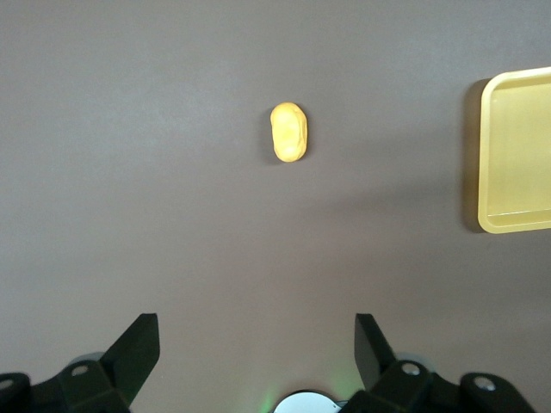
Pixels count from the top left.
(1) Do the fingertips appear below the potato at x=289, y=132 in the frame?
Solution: yes
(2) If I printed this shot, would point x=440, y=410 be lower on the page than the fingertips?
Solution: yes
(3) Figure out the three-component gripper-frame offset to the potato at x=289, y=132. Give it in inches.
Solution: right by 1.1, up by 6.0 and forward by 14.8
